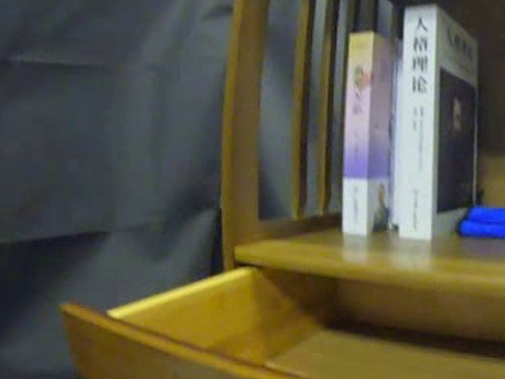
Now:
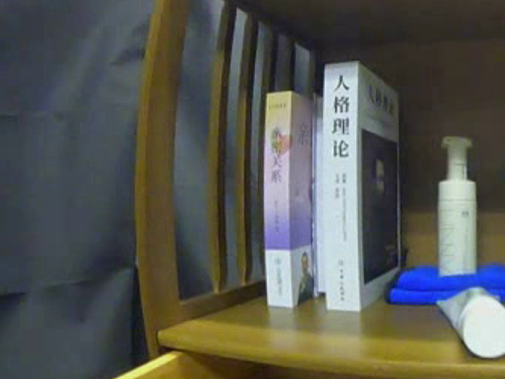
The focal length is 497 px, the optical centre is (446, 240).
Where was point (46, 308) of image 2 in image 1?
[127, 246]
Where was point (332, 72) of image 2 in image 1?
[412, 14]
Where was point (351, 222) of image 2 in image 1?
[426, 153]
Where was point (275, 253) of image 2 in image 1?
[352, 183]
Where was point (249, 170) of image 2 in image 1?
[331, 110]
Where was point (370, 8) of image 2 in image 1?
out of view
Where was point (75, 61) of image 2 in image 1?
[160, 16]
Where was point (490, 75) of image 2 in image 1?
out of view
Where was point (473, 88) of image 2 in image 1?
out of view
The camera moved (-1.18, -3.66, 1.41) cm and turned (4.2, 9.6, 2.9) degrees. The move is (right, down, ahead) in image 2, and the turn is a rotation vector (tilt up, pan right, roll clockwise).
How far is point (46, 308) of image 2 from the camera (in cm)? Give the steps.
Match in image 1: (127, 246)
Lens distortion: too large to triangulate
Estimated depth ≈ 66.9 cm
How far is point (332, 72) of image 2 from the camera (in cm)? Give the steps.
Match in image 1: (412, 14)
Lens distortion: too large to triangulate
Estimated depth ≈ 45.5 cm
